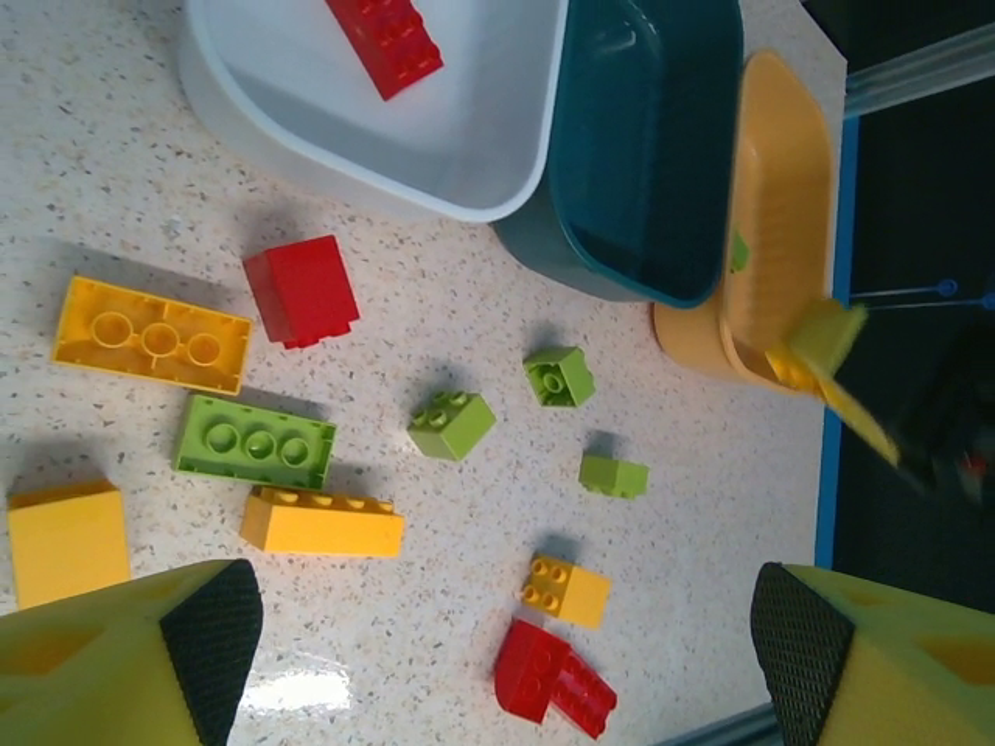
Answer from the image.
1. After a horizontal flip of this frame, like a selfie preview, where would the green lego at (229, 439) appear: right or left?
Right
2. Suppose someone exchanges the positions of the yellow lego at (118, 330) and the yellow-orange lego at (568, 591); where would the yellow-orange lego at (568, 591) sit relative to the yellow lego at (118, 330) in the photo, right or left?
Left
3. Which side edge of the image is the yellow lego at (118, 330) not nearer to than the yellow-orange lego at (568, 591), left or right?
Right
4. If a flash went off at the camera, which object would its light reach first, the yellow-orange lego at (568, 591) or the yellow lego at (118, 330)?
The yellow lego
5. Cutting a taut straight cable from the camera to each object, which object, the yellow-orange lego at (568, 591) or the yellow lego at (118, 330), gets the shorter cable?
The yellow lego
